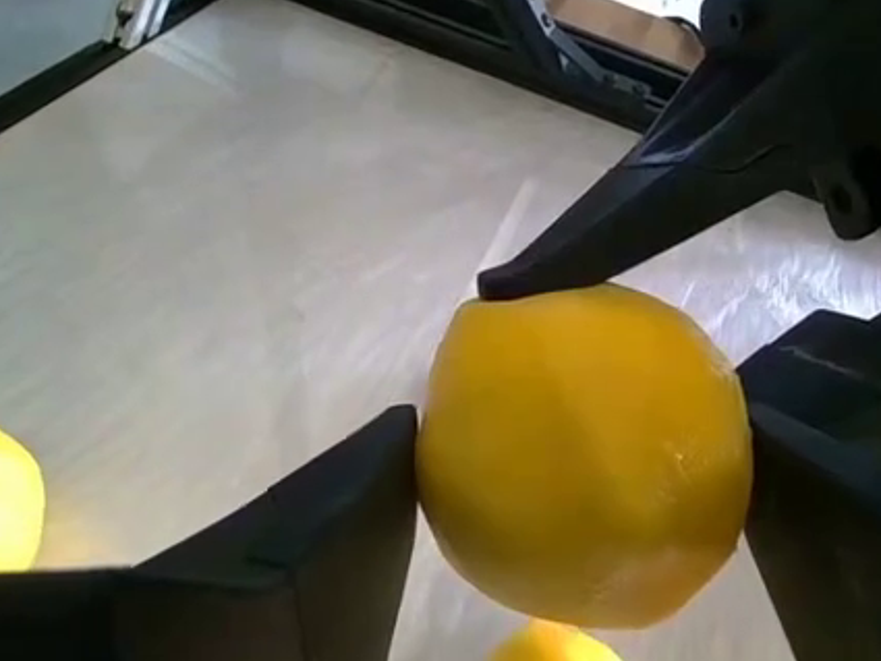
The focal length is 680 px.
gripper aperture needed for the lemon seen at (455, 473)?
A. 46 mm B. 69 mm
A. 46 mm
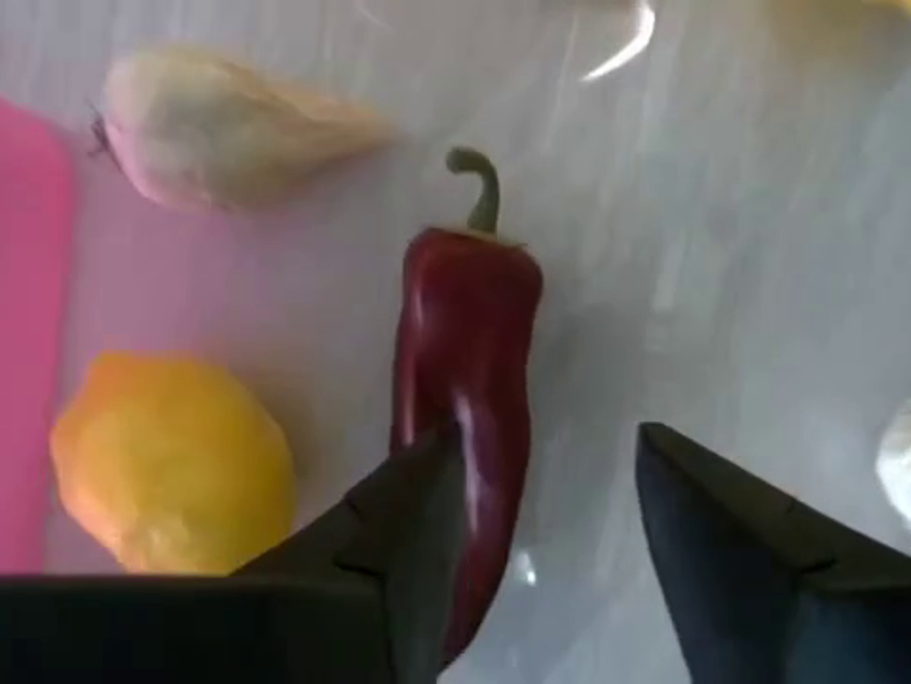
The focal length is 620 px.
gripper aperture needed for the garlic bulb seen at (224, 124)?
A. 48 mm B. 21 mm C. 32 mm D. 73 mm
C. 32 mm
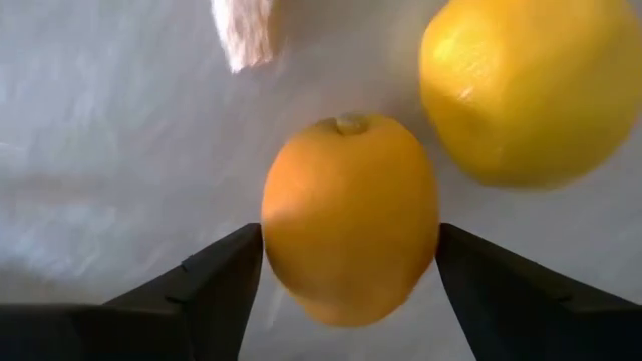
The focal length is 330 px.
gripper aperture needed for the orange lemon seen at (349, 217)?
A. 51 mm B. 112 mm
A. 51 mm
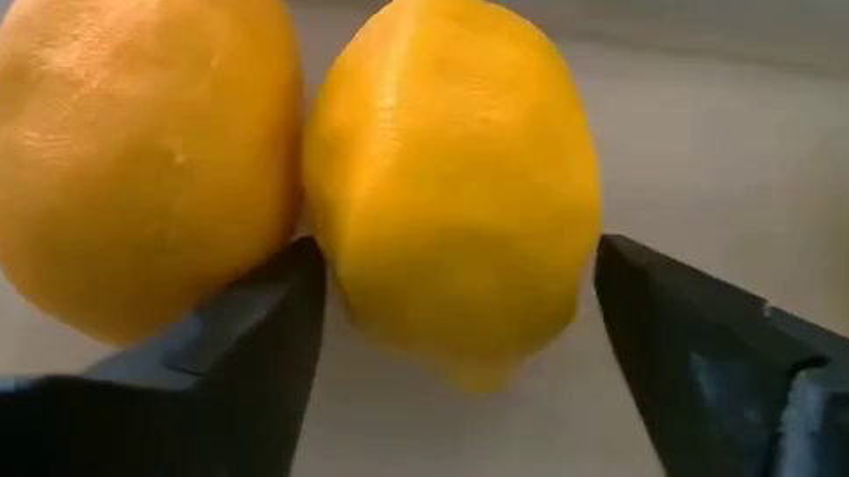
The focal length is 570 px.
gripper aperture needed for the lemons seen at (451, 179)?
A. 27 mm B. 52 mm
B. 52 mm
